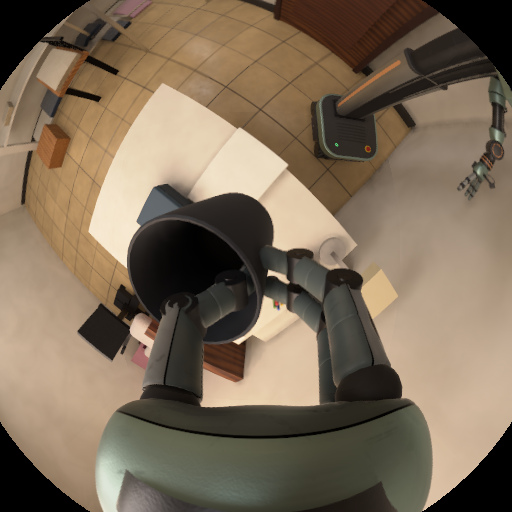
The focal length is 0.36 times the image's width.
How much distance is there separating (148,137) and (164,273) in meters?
0.702

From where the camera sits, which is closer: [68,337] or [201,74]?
[201,74]

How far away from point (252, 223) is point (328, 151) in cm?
112.3

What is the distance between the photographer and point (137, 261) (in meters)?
0.119

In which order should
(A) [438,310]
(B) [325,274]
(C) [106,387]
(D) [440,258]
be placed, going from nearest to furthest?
(B) [325,274]
(A) [438,310]
(D) [440,258]
(C) [106,387]

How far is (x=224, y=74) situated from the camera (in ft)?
2.953

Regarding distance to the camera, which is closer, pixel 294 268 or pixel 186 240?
pixel 294 268

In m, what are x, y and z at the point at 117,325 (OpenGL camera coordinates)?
(-1.296, -0.650, -1.293)

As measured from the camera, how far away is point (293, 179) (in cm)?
61.0

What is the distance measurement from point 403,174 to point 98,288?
10.945 ft

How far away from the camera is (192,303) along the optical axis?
82 millimetres

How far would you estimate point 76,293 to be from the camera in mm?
1606

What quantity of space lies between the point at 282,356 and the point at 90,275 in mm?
2457

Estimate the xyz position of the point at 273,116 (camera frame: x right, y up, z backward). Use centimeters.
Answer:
(12.7, 101.2, -106.4)

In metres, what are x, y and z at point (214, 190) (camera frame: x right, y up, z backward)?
(-0.148, 0.234, -0.618)

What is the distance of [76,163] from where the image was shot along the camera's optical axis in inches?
43.97

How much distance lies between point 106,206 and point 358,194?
1634mm

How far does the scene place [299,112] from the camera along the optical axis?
103.9 cm

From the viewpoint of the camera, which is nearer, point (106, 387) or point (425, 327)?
point (425, 327)

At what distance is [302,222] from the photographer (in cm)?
67.7

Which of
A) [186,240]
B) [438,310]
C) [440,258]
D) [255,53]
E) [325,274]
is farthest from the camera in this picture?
[255,53]

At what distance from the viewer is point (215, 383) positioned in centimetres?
112.1

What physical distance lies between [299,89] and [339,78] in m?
0.390
